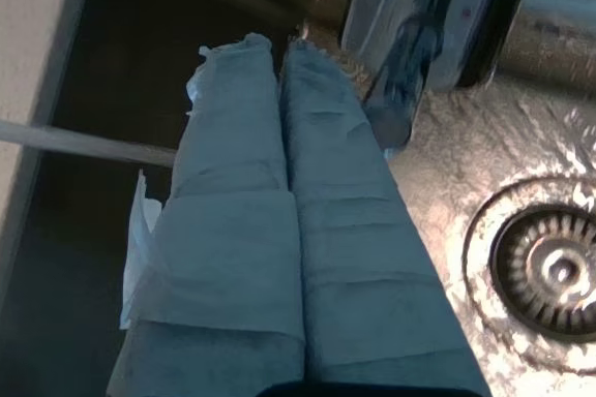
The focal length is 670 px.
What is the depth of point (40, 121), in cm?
40.7
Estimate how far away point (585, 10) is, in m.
0.212
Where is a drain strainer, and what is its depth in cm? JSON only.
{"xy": [566, 264], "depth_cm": 40.9}
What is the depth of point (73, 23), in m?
0.403
